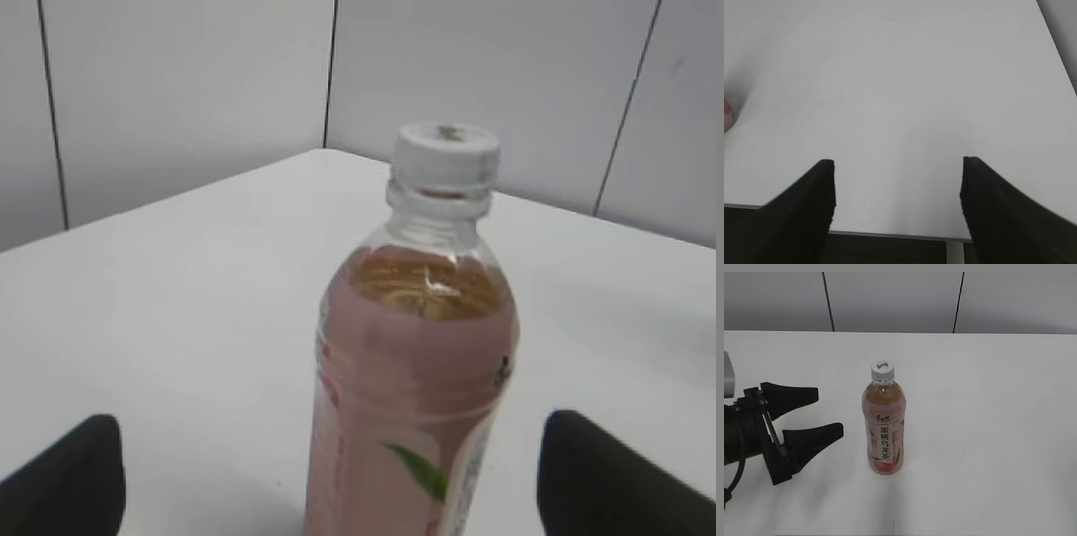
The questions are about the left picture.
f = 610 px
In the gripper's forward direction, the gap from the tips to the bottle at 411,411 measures five centimetres.
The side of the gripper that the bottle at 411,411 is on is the right.
